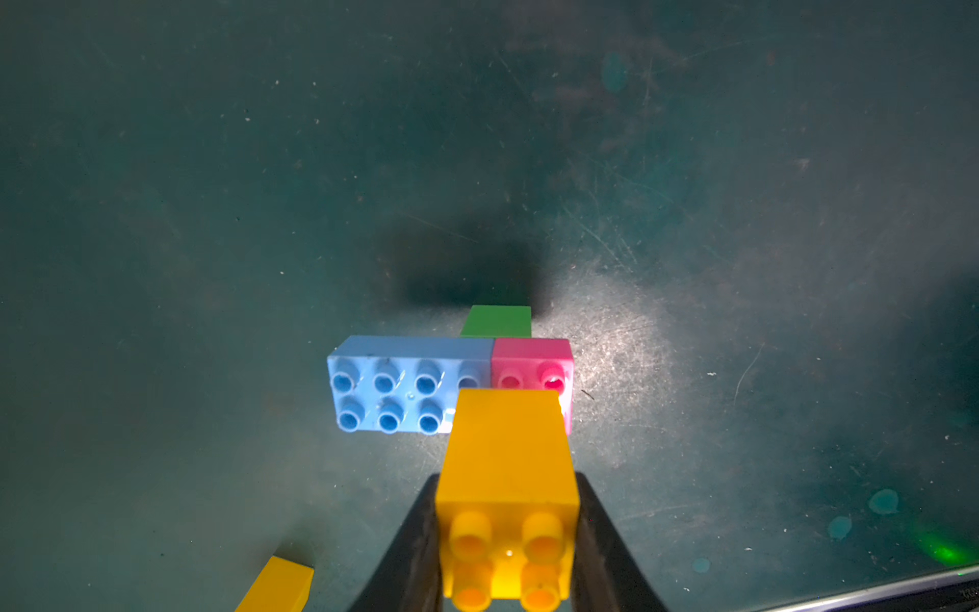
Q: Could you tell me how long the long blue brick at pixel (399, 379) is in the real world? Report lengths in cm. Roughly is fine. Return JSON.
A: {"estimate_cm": 6}
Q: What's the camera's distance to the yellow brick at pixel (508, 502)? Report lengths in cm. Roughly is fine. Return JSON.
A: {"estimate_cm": 8}
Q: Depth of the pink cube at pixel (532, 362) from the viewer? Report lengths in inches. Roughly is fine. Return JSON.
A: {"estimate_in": 5}
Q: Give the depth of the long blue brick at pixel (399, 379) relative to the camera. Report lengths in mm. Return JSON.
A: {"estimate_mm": 134}
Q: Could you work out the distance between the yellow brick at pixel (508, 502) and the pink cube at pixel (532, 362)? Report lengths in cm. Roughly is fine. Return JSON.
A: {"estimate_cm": 6}
